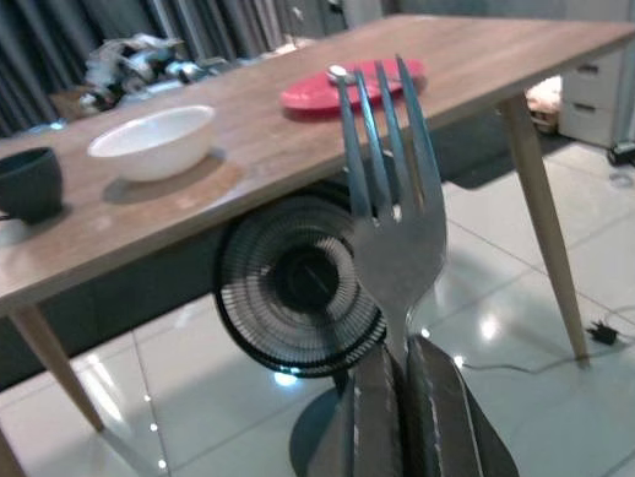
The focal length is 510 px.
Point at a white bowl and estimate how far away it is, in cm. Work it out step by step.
Location: (173, 150)
Edges: (108, 161), (212, 129)
Span in the image = √((212 - 108)² + (161 - 129)²) = 109 px
True span ≈ 12.3 cm
Distance = focal length · true span / span in the image = 510 · 12.3 / 109 = 57.6 cm
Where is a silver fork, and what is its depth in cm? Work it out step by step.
Location: (399, 242)
Edges: (354, 219), (443, 211)
Span in the image = √((443 - 354)² + (219 - 211)²) = 89 px
True span ≈ 2.2 cm
Distance = focal length · true span / span in the image = 510 · 2.2 / 89 = 12.6 cm
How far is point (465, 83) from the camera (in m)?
0.635
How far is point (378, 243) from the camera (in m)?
0.120
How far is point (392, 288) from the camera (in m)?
0.113
